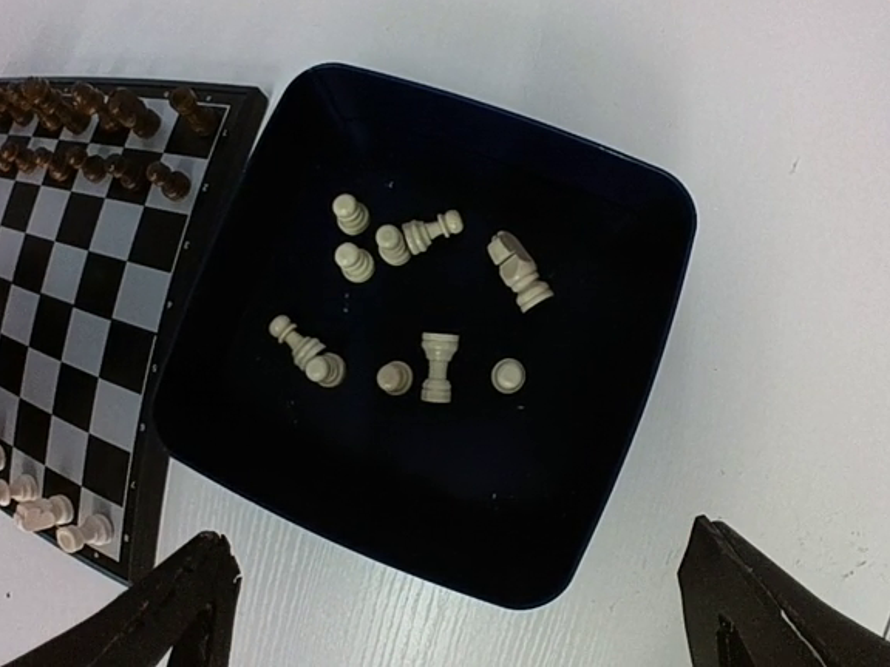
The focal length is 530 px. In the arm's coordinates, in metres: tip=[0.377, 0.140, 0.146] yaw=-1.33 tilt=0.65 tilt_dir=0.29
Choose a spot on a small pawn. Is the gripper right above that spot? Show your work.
Small pawn: pixel (354, 258)
Spot straight below the gripper: (472, 467)
Gap right in the picture ≈ -0.050 m
Gap up in the picture ≈ 0.095 m
Picture right, in the arm's axes = (cos(yaw), sin(yaw)) = (cos(-1.33), sin(-1.33)) = (0.238, -0.971)
Picture up, in the arm's axes = (-sin(yaw), cos(yaw)) = (0.971, 0.238)
Move = gap right × picture right + gap up × picture up = -0.050 × (0.238, -0.971) + 0.095 × (0.971, 0.238) = (0.080, 0.071) m
Goal = tip + move = (0.377, 0.140) + (0.080, 0.071) = (0.457, 0.211) m
Distance to move = √(0.080² + 0.071²) = 0.107 m
Lined up (within 0.02 m)? 0.107 ≥ 0.02, so no
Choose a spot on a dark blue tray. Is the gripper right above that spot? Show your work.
Dark blue tray: pixel (478, 493)
Spot straight below the gripper: (472, 467)
Gap right in the picture ≈ 0.002 m
Gap up in the picture ≈ -0.012 m
Picture right, in the arm's axes = (cos(yaw), sin(yaw)) = (cos(-1.33), sin(-1.33)) = (0.238, -0.971)
Picture up, in the arm's axes = (-sin(yaw), cos(yaw)) = (0.971, 0.238)
Move = gap right × picture right + gap up × picture up = 0.002 × (0.238, -0.971) + (-0.012) × (0.971, 0.238) = (-0.011, -0.005) m
Goal = tip + move = (0.377, 0.140) + (-0.011, -0.005) = (0.366, 0.135) m
Distance to move = √((-0.011)² + (-0.005)²) = 0.012 m
Lined up (within 0.02 m)? 0.012 < 0.02, so yes
